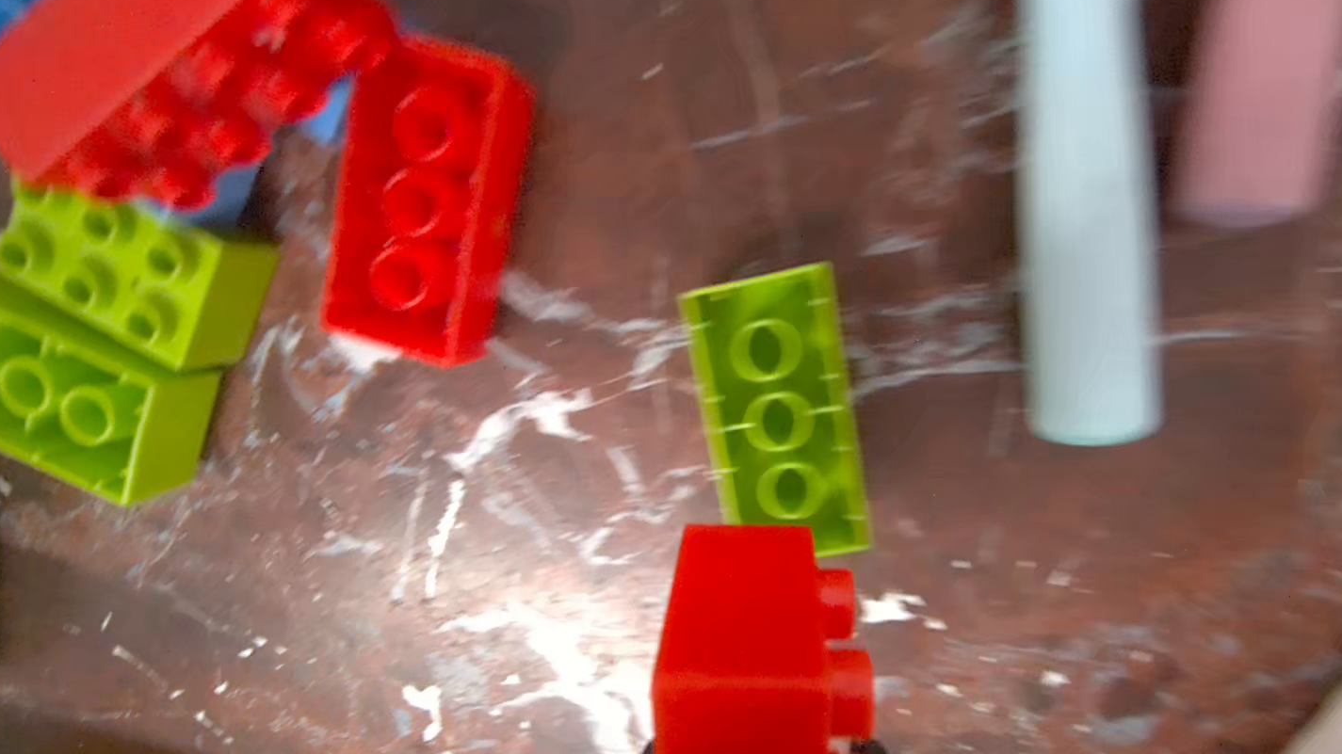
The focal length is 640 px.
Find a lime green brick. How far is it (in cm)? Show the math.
Location: (779, 401)
Endpoints: (707, 434), (852, 405)
Size in the image = √((852 - 707)² + (434 - 405)²) = 148 px
Real size ≈ 3.4 cm
Depth = focal length × real size / size in the image = 640 × 3.4 / 148 = 14.7 cm
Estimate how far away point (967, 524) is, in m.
0.174
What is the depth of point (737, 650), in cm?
7.4
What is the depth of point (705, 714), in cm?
7.0
